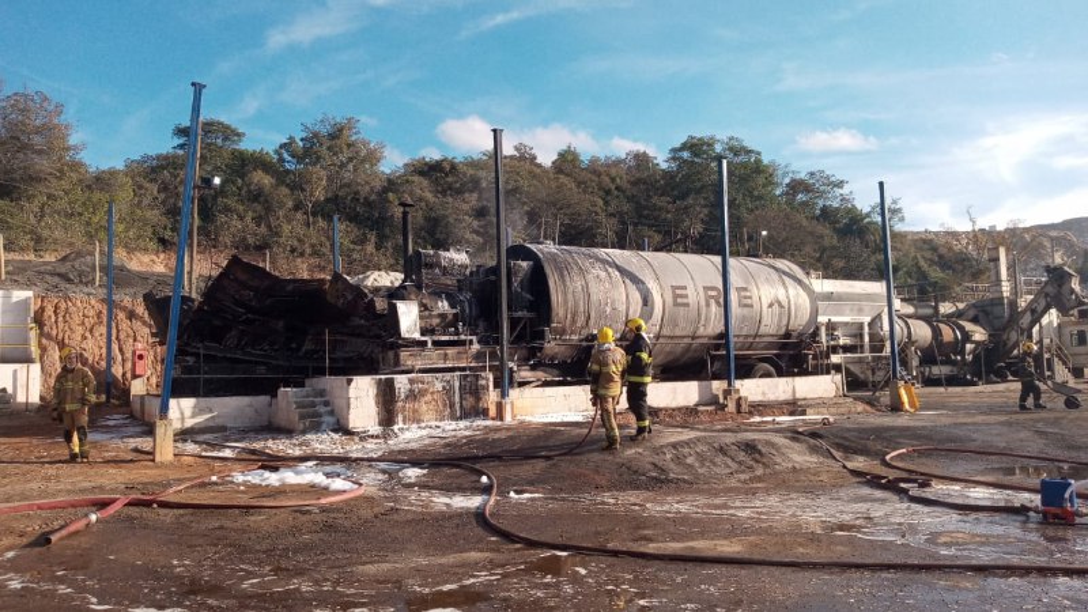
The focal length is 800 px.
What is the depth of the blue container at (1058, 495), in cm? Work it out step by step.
Edge pixels: (1039, 494), (1076, 494)
True size ≈ 29.7 cm
Size in the image = 1076 - 1039 = 37 px
Depth = focal length * true size / size in the image = 800 * 29.7 / 37 = 642.2 cm
